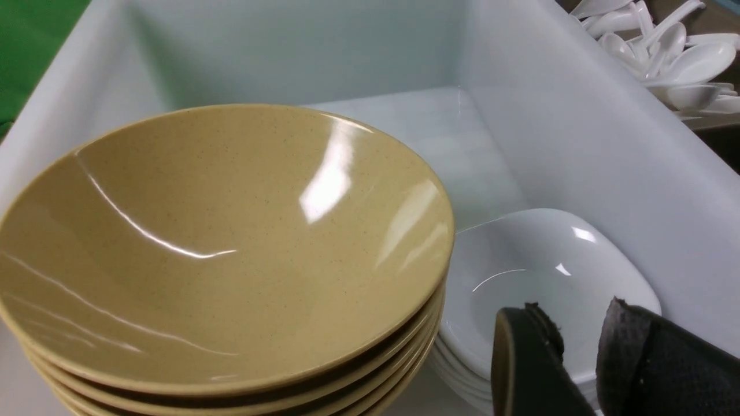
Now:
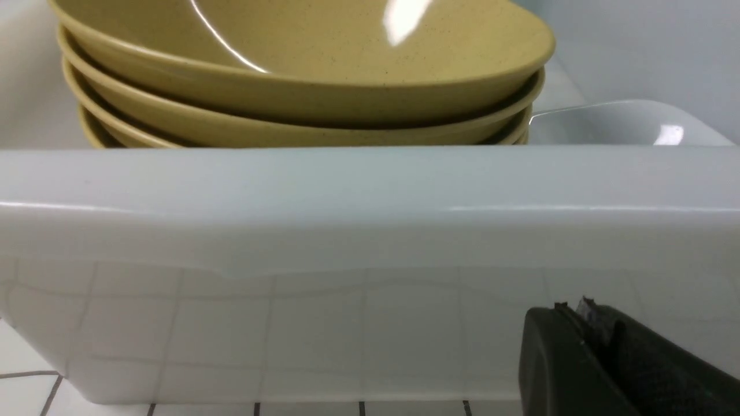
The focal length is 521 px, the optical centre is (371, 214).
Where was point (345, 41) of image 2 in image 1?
[269, 183]
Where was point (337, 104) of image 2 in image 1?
[255, 394]
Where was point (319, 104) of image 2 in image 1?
[240, 397]
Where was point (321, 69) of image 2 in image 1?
[250, 213]
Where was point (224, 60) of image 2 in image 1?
[156, 230]
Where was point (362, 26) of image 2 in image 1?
[283, 167]
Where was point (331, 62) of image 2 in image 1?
[259, 204]
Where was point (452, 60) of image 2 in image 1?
[368, 205]
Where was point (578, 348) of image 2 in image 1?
on the gripper
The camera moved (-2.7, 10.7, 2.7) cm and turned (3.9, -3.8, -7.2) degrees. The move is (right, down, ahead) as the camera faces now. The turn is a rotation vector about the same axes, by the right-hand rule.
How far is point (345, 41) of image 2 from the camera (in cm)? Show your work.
Match in image 1: (269, 183)
Lens distortion: small
Without the rotation = (269, 183) rotated by (-3.9, 3.8, 7.2) degrees = (307, 208)
Parallax in y = 208 - 41 = 167 px
Pixels from centre = 208 - 214 = -6 px
Depth = (focal length * move down - pixels from centre * move ahead) / parallax = (521 * 10.7 - (-6) * 2.7) / 167 = (5574.7 - (-16.2)) / 167 = 5590.9 / 167 = 33.5 cm
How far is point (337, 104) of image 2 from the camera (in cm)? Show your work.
Match in image 1: (255, 394)
Lens distortion: small
Without the rotation = (255, 394) rotated by (-3.9, 3.8, 7.2) degrees = (264, 418)
Parallax in y = 418 - 104 = 314 px
Pixels from centre = 418 - 214 = 204 px
Depth = (focal length * move down - pixels from centre * move ahead) / parallax = (521 * 10.7 - 204 * 2.7) / 314 = (5574.7 - 550.8) / 314 = 5023.9 / 314 = 16.0 cm
